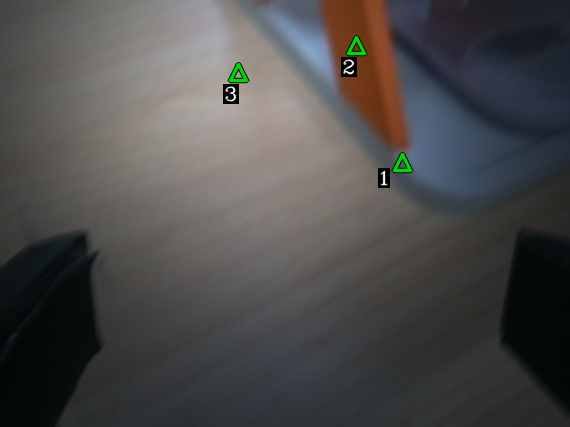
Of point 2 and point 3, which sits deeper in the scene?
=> Point 3.
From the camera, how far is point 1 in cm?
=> It's about 18.9 cm away.
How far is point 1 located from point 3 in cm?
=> I'd say 8.9 cm.
